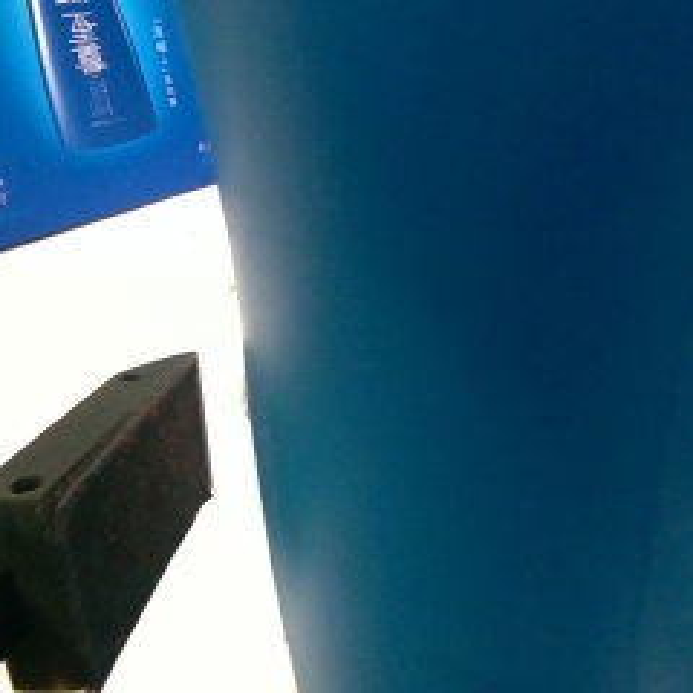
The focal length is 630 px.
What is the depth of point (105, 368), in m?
0.252
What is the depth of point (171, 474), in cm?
8.6
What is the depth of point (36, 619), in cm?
6.3
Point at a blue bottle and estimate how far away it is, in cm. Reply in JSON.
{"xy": [85, 50], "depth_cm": 38.4}
